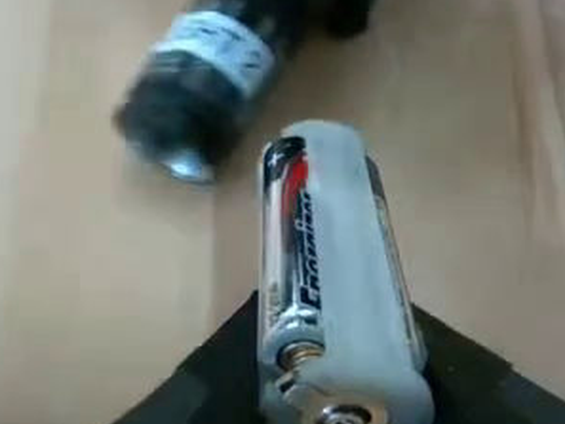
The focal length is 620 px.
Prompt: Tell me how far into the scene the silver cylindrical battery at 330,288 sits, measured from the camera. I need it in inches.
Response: 3.0 in

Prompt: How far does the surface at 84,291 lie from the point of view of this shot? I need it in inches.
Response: 5.5 in

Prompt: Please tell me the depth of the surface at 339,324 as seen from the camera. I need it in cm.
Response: 7.1 cm

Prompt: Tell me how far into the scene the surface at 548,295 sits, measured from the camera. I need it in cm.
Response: 15.4 cm

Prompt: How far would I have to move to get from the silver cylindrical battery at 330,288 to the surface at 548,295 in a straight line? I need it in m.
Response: 0.100 m

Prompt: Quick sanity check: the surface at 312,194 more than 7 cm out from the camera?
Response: Yes

